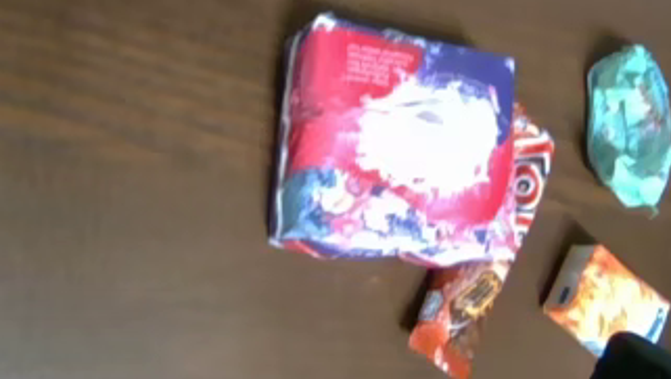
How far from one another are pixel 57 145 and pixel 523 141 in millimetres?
273

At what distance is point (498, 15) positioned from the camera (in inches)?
18.48

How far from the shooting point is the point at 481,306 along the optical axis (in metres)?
0.409

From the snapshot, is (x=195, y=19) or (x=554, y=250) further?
(x=554, y=250)

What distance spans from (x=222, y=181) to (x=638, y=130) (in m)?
0.279

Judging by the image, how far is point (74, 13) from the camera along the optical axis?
0.338 metres

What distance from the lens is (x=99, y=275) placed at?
0.337 metres

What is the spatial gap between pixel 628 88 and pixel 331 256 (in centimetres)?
23.6

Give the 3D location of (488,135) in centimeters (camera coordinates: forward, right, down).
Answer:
(37.2, 8.0, -3.0)

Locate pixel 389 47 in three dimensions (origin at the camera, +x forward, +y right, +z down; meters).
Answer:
(0.357, 0.028, -0.075)

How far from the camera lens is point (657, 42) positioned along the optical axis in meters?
0.539

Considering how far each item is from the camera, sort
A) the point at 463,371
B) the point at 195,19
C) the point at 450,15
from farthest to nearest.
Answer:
the point at 450,15
the point at 463,371
the point at 195,19

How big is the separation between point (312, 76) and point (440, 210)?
3.70 inches

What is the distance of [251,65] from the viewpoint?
383 millimetres

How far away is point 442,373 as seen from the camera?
42.6cm

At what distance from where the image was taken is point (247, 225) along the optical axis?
375 mm

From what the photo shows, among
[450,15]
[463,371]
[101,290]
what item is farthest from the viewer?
[450,15]

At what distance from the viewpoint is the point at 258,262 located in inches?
14.82

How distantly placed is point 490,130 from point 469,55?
0.149ft

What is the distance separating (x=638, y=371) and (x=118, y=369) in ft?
0.970

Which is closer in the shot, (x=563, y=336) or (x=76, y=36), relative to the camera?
(x=76, y=36)

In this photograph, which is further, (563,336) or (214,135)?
(563,336)

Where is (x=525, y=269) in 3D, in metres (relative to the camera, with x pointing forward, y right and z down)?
(0.462, 0.122, 0.050)
